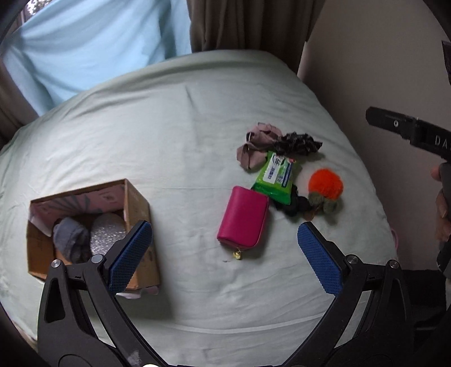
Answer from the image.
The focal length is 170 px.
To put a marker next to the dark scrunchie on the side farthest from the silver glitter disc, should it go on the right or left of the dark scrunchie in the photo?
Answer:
Right
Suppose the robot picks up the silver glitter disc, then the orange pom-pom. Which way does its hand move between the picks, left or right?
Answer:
Right
